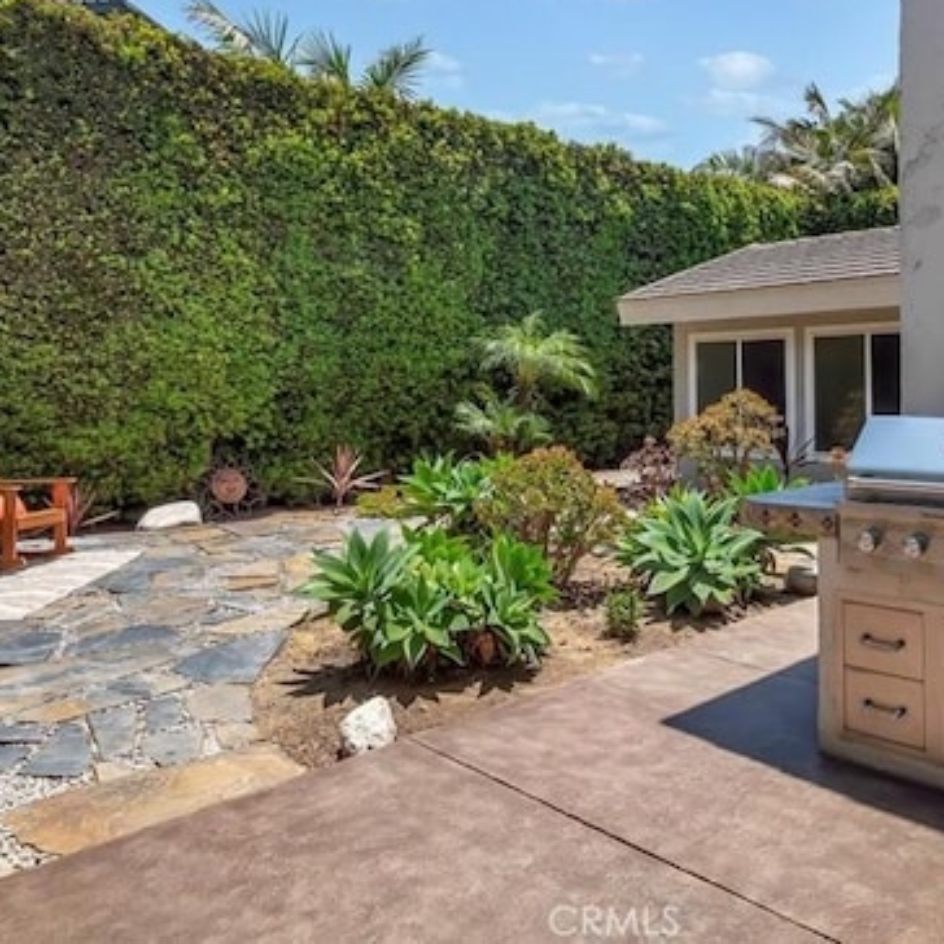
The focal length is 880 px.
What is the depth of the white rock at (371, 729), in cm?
414.1
